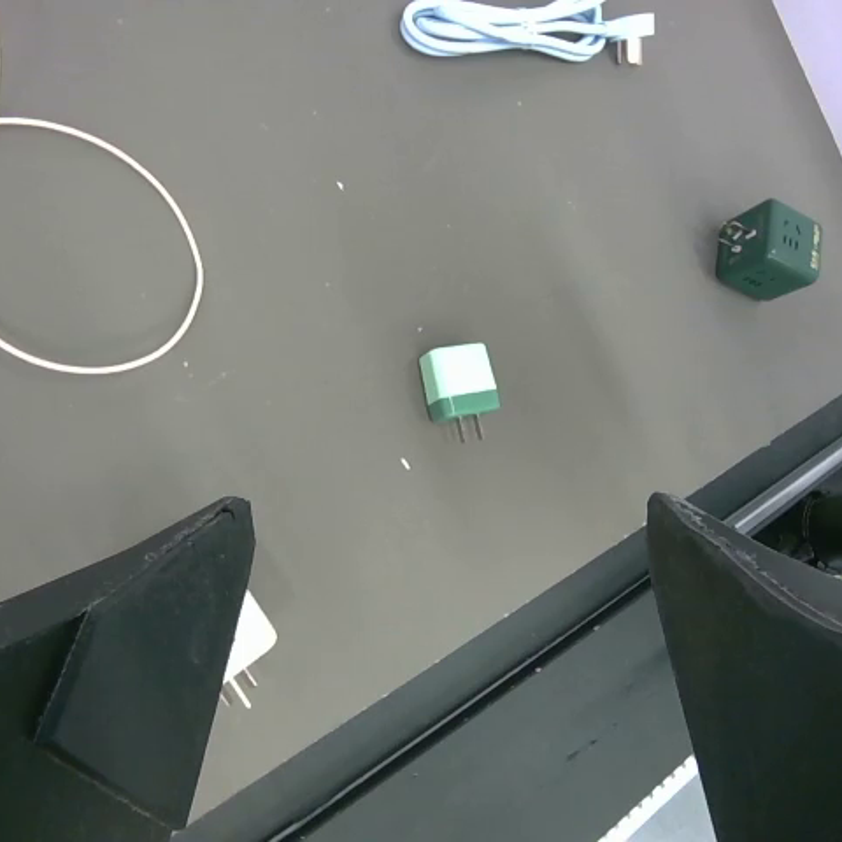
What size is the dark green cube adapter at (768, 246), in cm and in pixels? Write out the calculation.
Real span ≈ 8.1 cm
Opposite edges: (768, 200), (768, 299)
Apparent span = 299 - 200 = 99 px
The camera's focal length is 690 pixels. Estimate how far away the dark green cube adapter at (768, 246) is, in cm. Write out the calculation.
Depth = focal length * real span / apparent span = 690 * 8.1 / 99 = 56.5 cm
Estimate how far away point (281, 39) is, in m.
0.448
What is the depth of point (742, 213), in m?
0.600
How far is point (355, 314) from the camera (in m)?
0.437
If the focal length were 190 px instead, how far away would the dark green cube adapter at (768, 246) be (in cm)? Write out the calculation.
Depth = focal length * real span / apparent span = 190 * 8.1 / 99 = 15.5 cm
